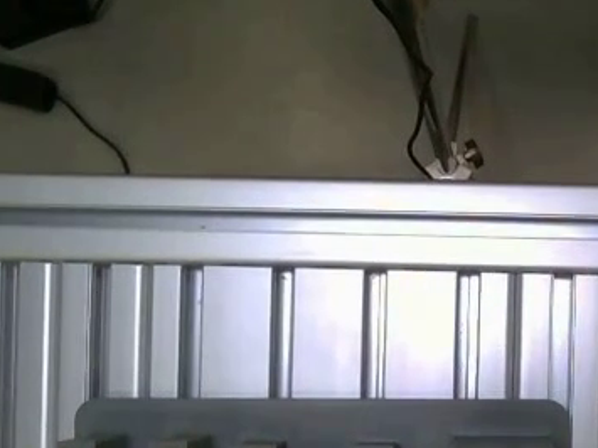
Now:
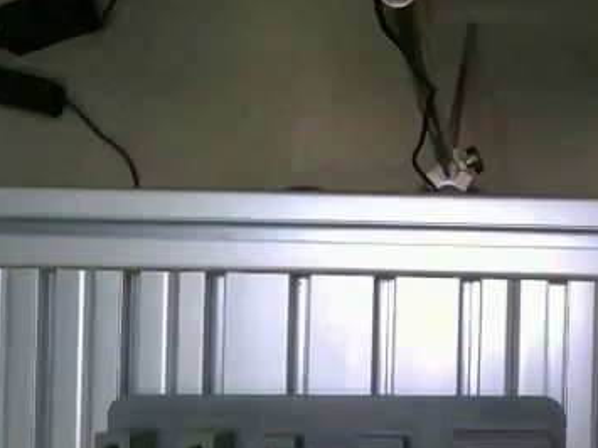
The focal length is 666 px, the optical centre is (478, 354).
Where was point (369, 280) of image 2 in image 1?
[359, 274]
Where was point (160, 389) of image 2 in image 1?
[132, 393]
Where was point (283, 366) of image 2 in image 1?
[266, 367]
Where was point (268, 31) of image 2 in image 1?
[264, 24]
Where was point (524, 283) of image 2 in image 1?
[527, 277]
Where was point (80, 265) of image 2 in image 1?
[44, 257]
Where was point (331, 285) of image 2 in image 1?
[317, 279]
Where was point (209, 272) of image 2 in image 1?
[185, 265]
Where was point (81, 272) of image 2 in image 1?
[47, 265]
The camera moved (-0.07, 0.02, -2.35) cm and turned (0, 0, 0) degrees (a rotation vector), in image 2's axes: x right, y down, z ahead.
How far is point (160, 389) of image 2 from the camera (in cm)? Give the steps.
Same point in image 1: (132, 393)
Lens distortion: small
With the camera's turn undone = (132, 393) rotated by (0, 0, 0) degrees = (132, 393)
Disparity in x = 132 - 160 = -28 px
Pixels from centre = 132 - 478 = -346 px
Depth = (focal length * move right - pixels from centre * move ahead) / disparity = (666 * (-0.07) - (-346) * (-2.35)) / (-28) = (-46.62 - 813.1) / (-28) = -859.72 / (-28) = 30.7 cm
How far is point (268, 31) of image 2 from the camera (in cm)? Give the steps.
Same point in image 1: (264, 24)
Lens distortion: small
With the camera's turn undone = (264, 24) rotated by (0, 0, 0) degrees = (264, 24)
Disparity in y = 24 - 31 = -7 px, too small to triangulate
Depth ≈ 117.1 cm
